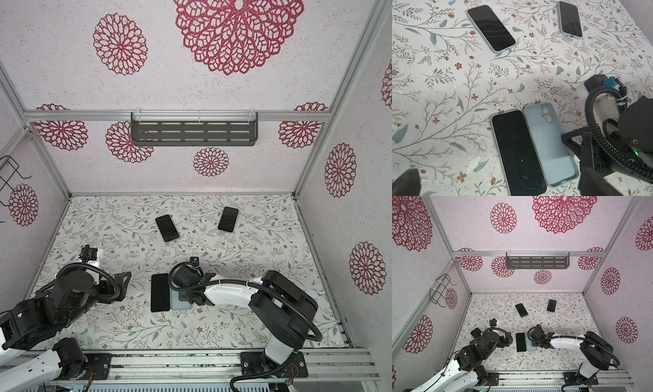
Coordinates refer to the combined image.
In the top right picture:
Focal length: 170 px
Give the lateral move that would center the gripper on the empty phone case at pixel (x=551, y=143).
11 centimeters right
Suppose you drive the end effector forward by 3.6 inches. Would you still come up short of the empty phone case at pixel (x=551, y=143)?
yes
